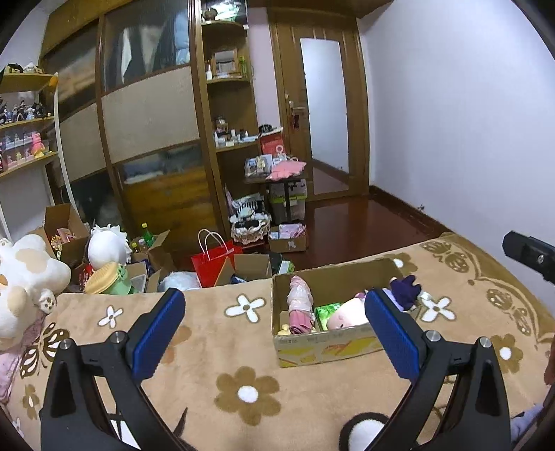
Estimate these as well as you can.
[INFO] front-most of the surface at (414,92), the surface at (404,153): The surface at (414,92).
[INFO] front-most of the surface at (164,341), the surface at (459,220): The surface at (164,341).
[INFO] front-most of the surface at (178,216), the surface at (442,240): The surface at (442,240).
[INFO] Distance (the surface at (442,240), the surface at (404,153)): 1.37 m.
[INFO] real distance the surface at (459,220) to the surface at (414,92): 1.05 m.
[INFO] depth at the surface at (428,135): 1.27 m.
